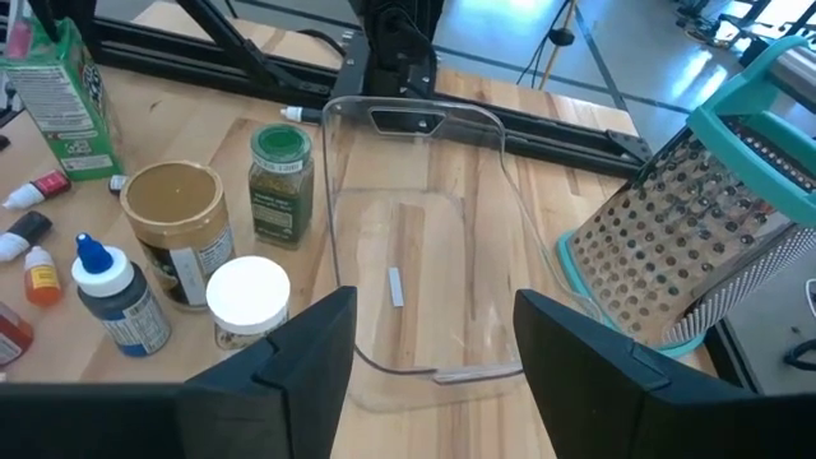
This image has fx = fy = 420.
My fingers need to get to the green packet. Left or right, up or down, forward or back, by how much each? Left: 27.9 centimetres, up: 5.6 centimetres and forward: 24.0 centimetres.
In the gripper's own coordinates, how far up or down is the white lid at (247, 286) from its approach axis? Down: 5.5 centimetres.
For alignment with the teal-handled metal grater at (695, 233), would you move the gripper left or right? Right.
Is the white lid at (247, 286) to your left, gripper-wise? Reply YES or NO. YES.
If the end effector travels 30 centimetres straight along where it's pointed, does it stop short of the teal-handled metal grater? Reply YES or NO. NO.
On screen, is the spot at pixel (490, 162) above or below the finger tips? Above.
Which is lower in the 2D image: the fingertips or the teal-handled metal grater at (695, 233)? The fingertips.
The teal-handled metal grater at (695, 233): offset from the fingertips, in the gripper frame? Right: 21.2 centimetres, down: 5.7 centimetres and forward: 19.9 centimetres.
